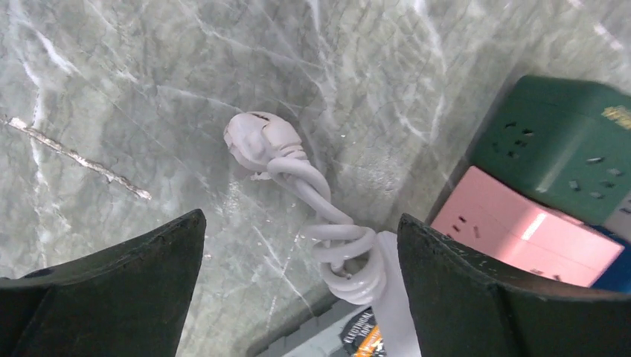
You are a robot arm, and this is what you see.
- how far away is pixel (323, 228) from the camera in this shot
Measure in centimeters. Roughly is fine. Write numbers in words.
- Fifteen centimetres
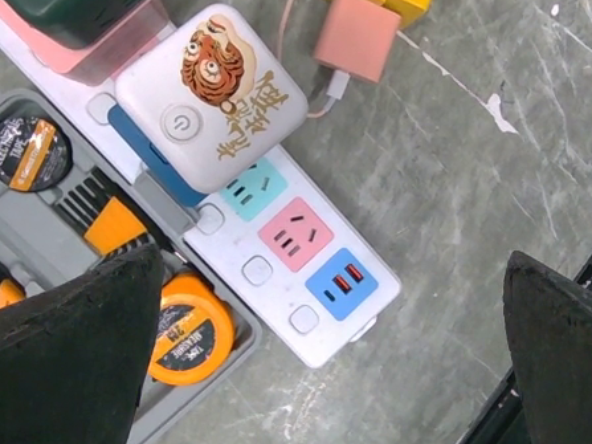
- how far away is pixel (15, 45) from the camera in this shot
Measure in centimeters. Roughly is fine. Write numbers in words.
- Thirty-two centimetres
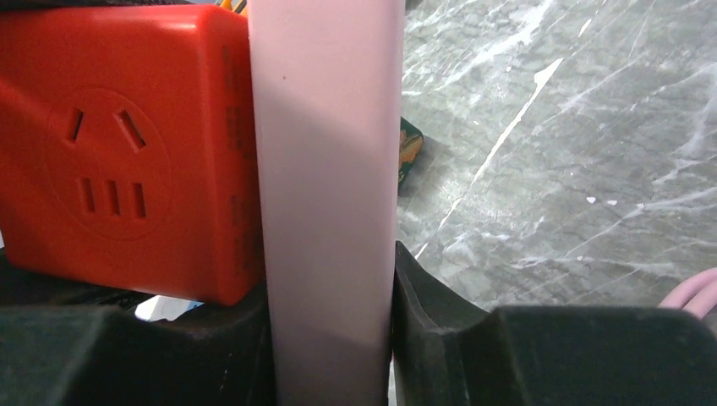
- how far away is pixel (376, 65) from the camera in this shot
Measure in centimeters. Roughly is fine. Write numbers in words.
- Seven centimetres
